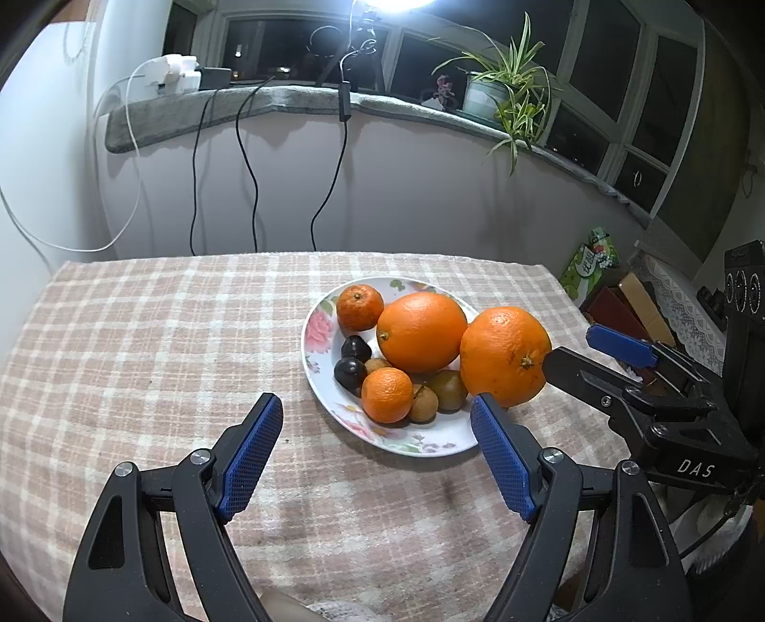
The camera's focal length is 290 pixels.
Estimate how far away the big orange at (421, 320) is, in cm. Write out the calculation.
True span ≈ 6.1 cm
Endpoints: (421, 292), (423, 372)
Apparent span = √((423 − 421)² + (372 − 292)²) = 80 px
Depth = focal length × true span / apparent span = 290 × 6.1 / 80 = 22.1 cm
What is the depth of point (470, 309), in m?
0.284
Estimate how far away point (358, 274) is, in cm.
33.9
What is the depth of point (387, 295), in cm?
28.5
